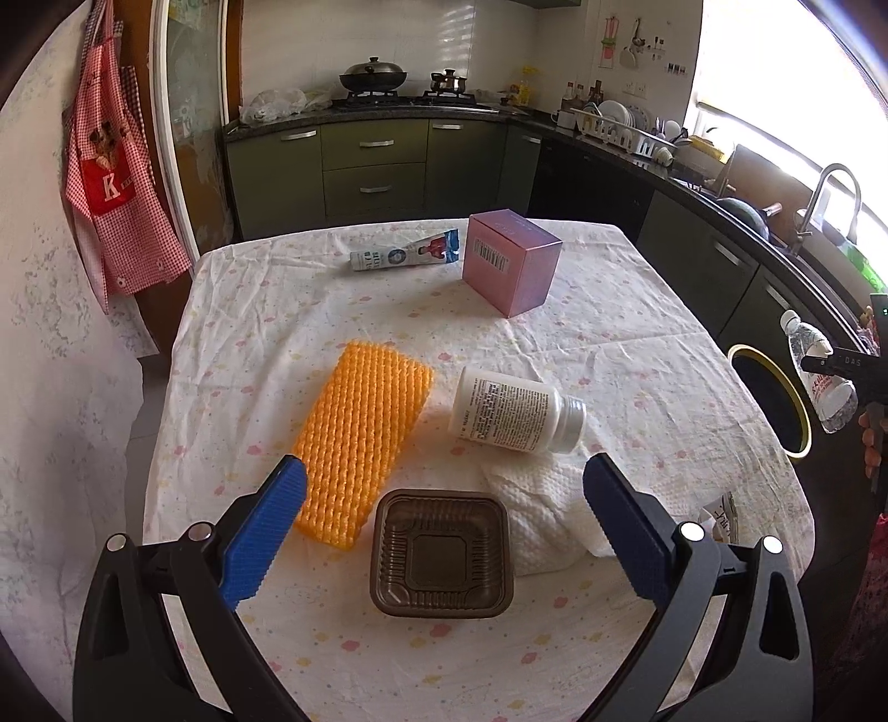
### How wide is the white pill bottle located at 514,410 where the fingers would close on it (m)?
0.045 meters

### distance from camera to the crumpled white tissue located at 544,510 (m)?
0.185 meters

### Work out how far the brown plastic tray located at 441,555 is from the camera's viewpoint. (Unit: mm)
176 millimeters

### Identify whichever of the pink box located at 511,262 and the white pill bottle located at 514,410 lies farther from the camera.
The pink box

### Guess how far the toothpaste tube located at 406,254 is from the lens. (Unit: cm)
35.4 centimeters

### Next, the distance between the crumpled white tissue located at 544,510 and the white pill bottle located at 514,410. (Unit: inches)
2.5 inches

